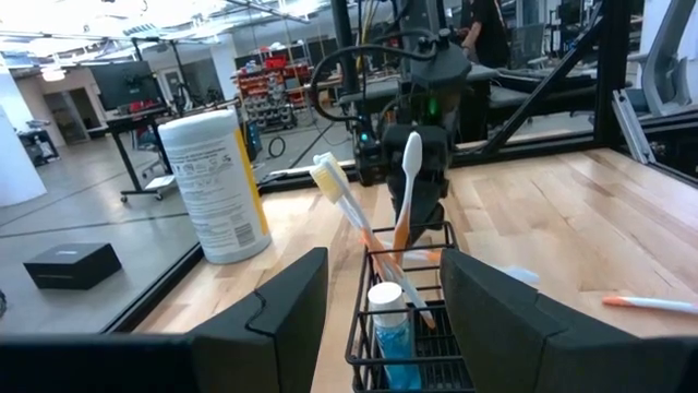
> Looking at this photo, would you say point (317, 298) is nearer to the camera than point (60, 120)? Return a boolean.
True
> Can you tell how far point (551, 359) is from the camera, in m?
I'd say 0.056 metres.
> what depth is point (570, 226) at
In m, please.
Approximately 0.441 metres.
